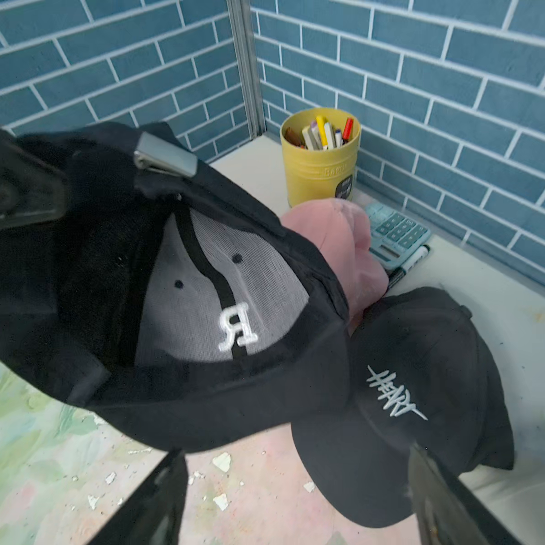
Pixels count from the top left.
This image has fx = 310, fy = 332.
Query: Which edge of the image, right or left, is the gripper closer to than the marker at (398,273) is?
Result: Left.
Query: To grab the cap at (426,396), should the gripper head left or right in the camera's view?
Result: Right.
